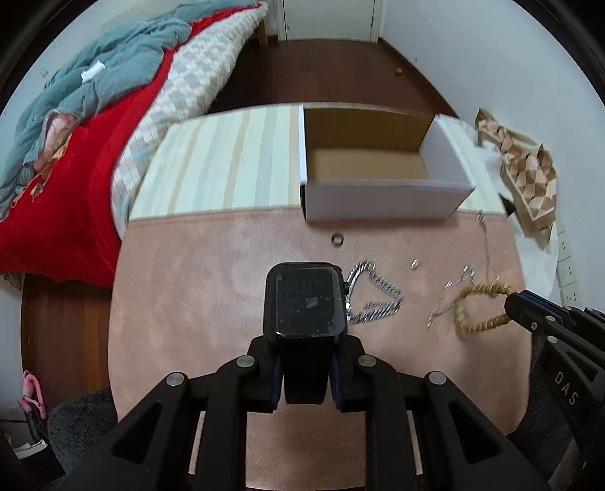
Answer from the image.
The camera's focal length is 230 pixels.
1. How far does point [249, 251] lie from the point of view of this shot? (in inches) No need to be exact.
10 in
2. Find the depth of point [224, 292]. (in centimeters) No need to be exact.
23 cm
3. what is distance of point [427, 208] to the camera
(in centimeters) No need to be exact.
23 cm
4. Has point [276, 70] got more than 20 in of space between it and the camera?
yes
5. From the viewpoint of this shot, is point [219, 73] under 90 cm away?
yes
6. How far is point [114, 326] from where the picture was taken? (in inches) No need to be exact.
8 in
